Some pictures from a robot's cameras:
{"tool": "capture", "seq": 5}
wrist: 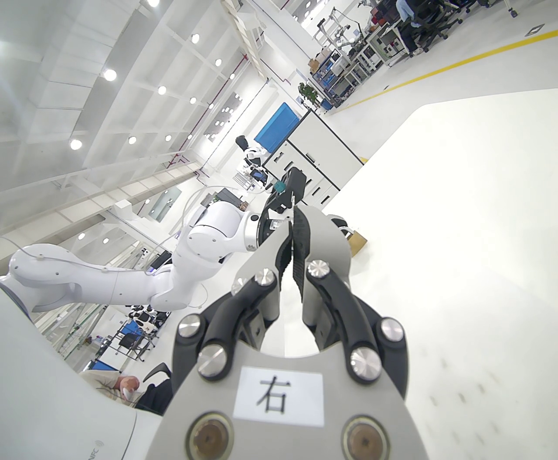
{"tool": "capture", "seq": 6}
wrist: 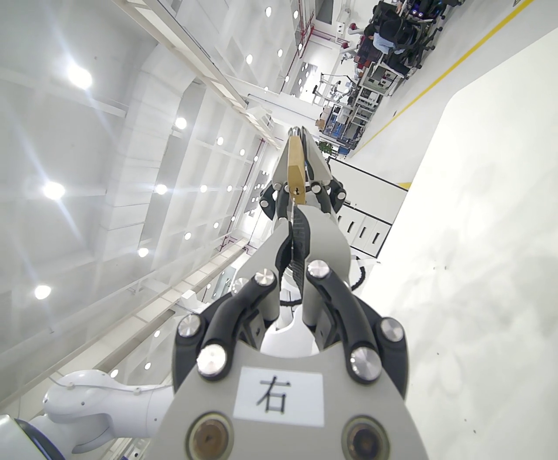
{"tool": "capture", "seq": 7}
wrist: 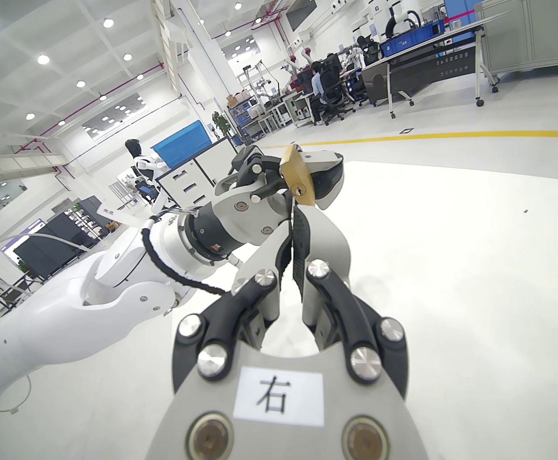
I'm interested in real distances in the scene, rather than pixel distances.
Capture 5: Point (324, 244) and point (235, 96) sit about 7479mm from each other.
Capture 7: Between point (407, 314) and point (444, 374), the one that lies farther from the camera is point (407, 314).
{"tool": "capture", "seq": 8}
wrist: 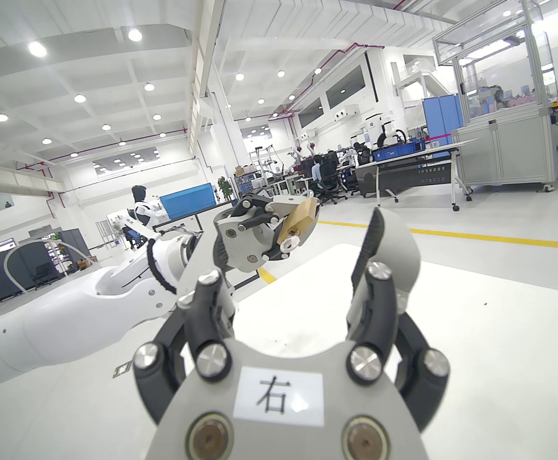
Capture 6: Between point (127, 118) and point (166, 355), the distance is 6301mm.
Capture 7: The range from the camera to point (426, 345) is 195mm.
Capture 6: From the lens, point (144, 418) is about 355mm away.
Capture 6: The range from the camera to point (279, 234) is 131mm.
